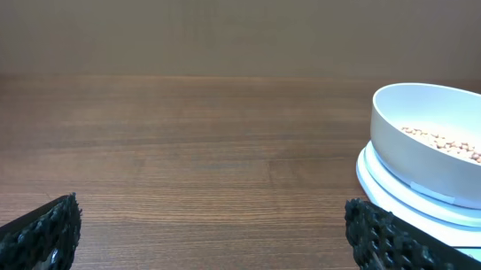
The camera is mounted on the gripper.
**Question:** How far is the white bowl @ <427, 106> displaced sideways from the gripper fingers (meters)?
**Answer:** 0.262 m right or so.

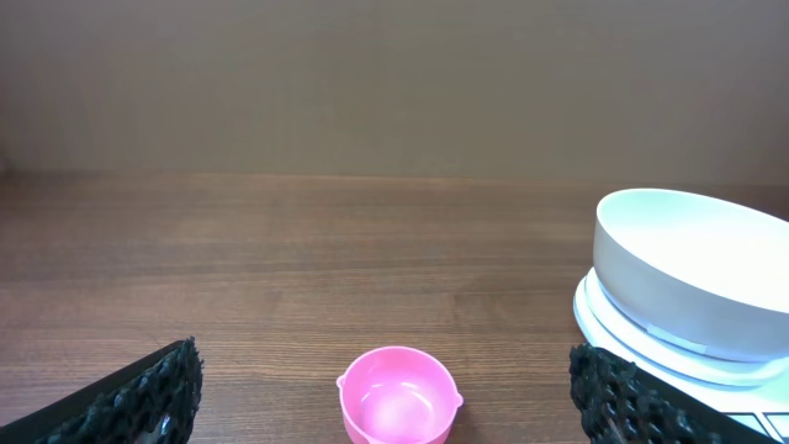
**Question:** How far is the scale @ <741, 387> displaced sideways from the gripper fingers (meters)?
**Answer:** 0.239 m right or so.

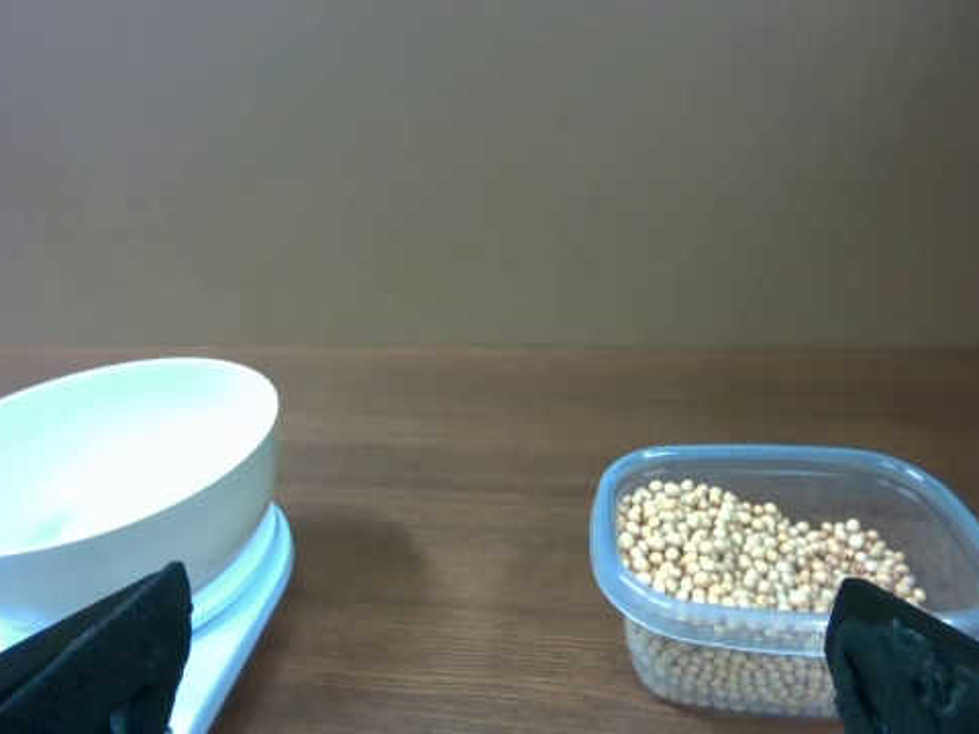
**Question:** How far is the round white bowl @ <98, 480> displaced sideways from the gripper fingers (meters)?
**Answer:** 0.233 m left or so.

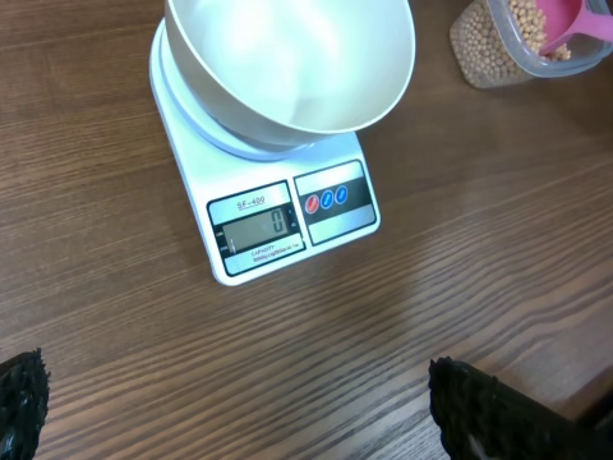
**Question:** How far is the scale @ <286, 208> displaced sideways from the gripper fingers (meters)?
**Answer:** 0.029 m right or so.

